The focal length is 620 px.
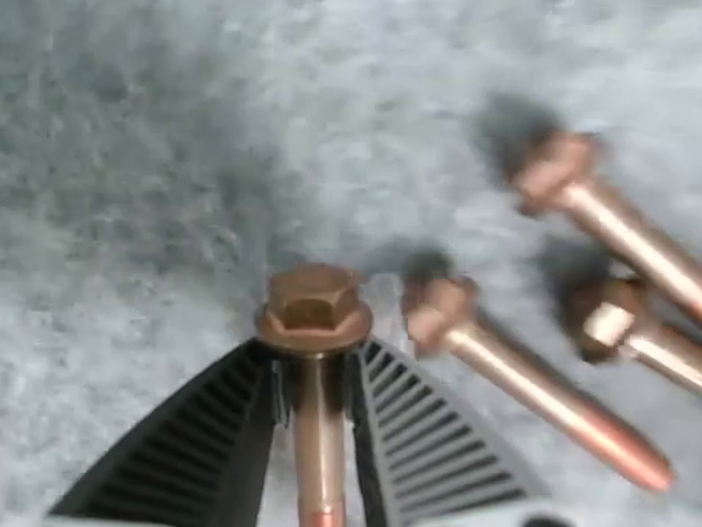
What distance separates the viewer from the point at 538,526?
78 millimetres

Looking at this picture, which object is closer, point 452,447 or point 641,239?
point 452,447

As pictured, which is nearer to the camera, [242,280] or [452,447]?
[452,447]

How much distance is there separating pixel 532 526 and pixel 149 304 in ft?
0.338

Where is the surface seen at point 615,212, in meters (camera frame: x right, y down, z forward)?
(0.055, -0.011, 0.133)

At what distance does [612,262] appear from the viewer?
0.145 meters

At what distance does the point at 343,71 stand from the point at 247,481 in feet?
0.285

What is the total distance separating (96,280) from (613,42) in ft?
0.421

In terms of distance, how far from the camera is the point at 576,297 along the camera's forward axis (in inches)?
5.73

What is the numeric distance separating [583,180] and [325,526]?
0.089 metres

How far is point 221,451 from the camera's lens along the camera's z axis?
3.80 inches

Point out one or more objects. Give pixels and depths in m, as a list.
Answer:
- bolt (318, 474): 0.127 m

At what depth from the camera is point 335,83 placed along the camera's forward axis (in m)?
0.138

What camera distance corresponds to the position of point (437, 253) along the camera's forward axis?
14.5cm

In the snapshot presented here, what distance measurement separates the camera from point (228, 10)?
0.135 meters

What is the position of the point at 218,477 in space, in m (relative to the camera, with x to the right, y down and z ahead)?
(-0.019, 0.031, 0.092)

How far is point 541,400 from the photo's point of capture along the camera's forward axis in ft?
0.478

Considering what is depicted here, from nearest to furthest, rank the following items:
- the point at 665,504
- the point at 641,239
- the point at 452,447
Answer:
the point at 452,447 < the point at 641,239 < the point at 665,504
